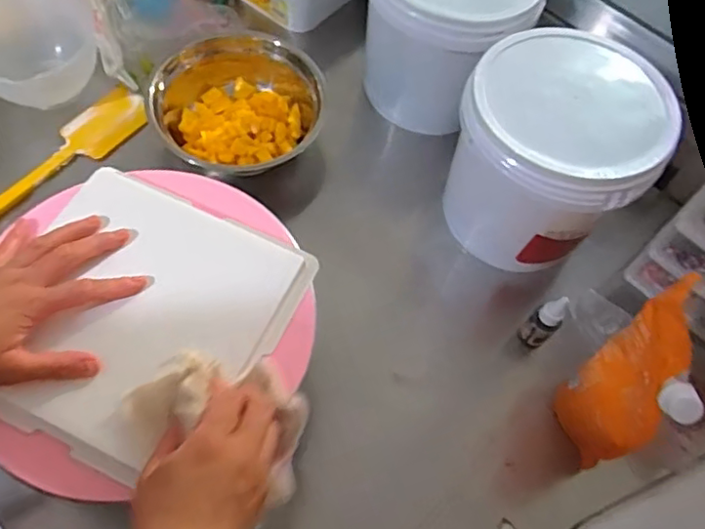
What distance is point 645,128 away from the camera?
1.858ft

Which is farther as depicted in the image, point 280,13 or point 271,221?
point 280,13

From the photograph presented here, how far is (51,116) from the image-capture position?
829 mm

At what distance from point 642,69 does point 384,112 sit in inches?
12.79

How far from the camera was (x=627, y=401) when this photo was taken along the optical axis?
54.4 cm

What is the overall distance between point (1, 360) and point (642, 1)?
760 millimetres

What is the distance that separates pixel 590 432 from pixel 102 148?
2.017ft

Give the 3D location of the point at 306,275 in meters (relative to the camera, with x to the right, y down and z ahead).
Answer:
(-0.040, 0.010, 0.530)

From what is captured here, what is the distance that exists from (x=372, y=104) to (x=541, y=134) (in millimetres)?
306

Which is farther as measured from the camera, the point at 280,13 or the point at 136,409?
the point at 280,13

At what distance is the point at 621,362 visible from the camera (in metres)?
0.555

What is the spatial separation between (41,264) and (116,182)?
10.8 centimetres

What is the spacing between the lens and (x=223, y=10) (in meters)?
0.781

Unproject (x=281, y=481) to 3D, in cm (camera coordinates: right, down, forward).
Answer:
(-5.5, 16.8, 46.8)

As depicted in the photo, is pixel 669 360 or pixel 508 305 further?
pixel 508 305

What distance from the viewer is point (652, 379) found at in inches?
19.32

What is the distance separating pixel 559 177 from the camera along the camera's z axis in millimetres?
554

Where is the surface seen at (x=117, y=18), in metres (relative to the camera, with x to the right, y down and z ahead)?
(-0.287, -0.301, 0.741)

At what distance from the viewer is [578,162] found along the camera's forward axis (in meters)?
0.551

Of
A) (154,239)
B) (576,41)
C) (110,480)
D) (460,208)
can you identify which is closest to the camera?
(110,480)

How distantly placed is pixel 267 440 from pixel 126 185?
276 millimetres

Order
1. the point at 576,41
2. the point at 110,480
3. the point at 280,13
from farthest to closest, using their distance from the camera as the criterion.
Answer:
the point at 280,13
the point at 576,41
the point at 110,480

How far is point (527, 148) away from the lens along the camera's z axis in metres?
0.562
